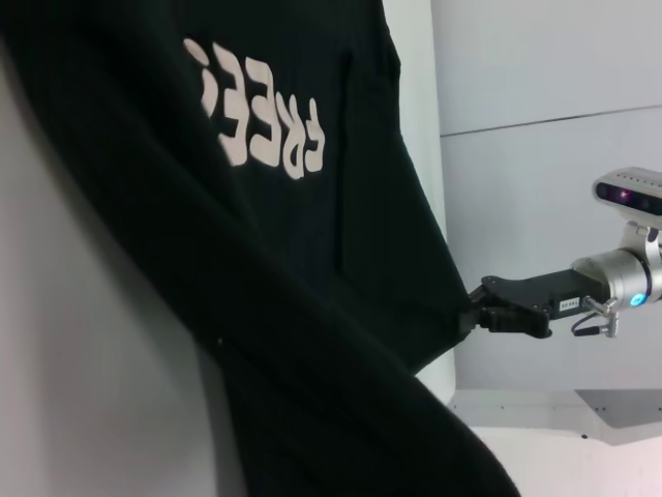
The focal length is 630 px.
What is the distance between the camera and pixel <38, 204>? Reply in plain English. The distance from the camera to pixel <38, 204> is 197 millimeters.
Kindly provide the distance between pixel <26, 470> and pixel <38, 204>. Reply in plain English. The 3D distance between pixel <26, 470> and pixel <38, 204> comes to 79 millimeters.
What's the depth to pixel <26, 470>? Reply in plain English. In this image, the depth of pixel <26, 470> is roughly 185 millimeters.
